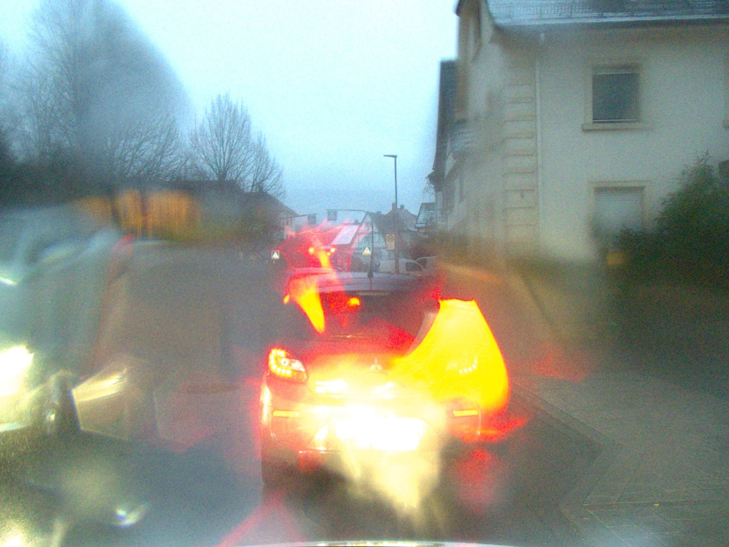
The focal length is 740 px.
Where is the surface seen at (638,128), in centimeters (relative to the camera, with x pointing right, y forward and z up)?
(614, 1664, 310)

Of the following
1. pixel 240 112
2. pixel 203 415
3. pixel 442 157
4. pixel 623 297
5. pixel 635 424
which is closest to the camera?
pixel 635 424

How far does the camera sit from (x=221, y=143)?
46366 millimetres

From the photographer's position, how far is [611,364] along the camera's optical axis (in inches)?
429

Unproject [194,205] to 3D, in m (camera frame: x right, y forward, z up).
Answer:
(-8.40, 36.09, 3.18)

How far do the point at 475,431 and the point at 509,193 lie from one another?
1251cm

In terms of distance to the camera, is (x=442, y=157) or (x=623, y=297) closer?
(x=623, y=297)

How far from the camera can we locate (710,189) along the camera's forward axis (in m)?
16.6

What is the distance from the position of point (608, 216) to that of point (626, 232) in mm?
1925

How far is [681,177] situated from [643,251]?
9.50ft

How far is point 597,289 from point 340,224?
47229 mm

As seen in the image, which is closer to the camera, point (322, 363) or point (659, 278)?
point (322, 363)

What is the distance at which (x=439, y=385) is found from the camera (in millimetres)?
4897

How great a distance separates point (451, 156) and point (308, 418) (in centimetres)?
2613

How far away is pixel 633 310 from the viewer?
16499 millimetres

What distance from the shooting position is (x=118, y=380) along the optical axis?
9304 millimetres

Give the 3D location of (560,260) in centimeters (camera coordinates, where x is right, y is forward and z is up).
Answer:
(441, 1667, 29)

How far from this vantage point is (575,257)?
16688mm

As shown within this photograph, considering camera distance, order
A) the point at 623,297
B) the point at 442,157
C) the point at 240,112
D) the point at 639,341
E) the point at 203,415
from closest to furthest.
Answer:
the point at 203,415
the point at 639,341
the point at 623,297
the point at 442,157
the point at 240,112

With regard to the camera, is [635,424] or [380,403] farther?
[635,424]

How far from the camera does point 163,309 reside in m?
24.4

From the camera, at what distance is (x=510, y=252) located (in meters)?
16.8

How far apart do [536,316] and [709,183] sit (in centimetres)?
439
